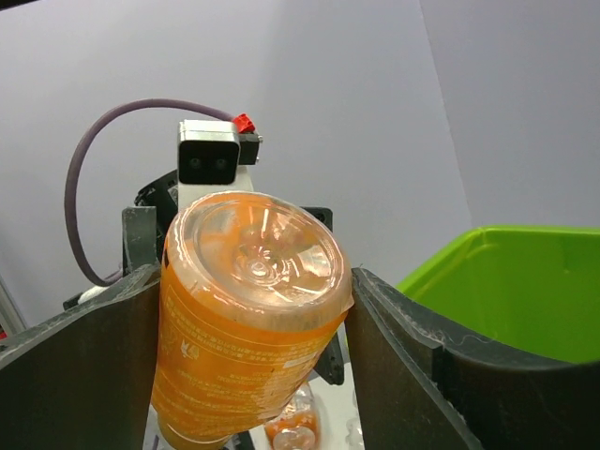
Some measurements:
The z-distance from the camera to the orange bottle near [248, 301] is 106 mm.
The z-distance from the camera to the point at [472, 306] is 550 mm.
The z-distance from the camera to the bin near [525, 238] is 522 mm.
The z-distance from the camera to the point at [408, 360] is 85 mm.
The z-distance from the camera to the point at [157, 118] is 770 mm.
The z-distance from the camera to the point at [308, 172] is 901 mm.
